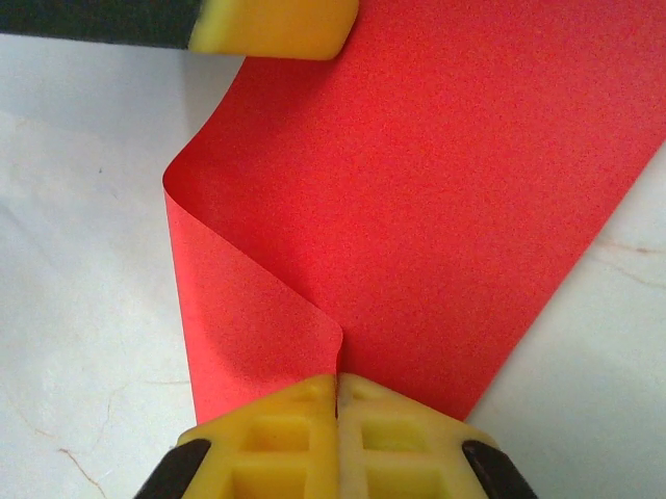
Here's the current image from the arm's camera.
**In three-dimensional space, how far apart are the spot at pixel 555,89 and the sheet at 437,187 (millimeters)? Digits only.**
27

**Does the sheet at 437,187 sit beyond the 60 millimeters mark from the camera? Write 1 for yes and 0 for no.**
1

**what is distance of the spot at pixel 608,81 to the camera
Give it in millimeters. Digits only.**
71

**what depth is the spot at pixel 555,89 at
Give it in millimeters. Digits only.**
75

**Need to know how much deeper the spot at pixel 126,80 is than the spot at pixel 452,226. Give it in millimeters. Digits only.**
62

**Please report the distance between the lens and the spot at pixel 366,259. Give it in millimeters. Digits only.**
94

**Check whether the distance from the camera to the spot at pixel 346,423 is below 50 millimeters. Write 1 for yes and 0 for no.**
0

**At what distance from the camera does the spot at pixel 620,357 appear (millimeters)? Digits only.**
69

